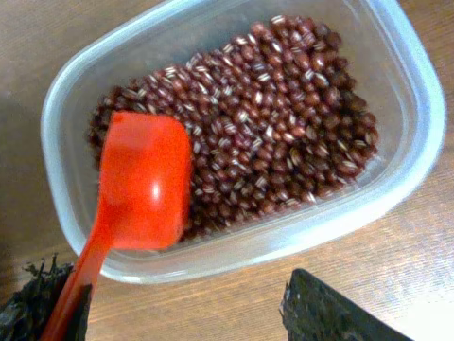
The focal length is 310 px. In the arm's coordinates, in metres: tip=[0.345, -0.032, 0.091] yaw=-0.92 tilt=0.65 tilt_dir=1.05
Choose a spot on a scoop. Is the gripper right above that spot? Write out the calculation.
Scoop: at (145, 166)
Going straight down, the gripper lands at: (207, 268)
Offset right in the image ≈ -0.023 m
Offset up in the image ≈ 0.041 m
Image right, in the arm's axes = (cos(yaw), sin(yaw)) = (cos(-0.92), sin(-0.92)) = (0.606, -0.796)
Image up, in the arm's axes = (-sin(yaw), cos(yaw)) = (0.796, 0.606)
Move = offset right × image right + offset up × image up = -0.023 × (0.606, -0.796) + 0.041 × (0.796, 0.606) = (0.019, 0.043) m
Goal = tip + move = (0.345, -0.032) + (0.019, 0.043) = (0.364, 0.011) m
Length of the move = √(0.019² + 0.043²) = 0.047 m
Lined up (within 0.02 m)? 0.047 ≥ 0.02, so no
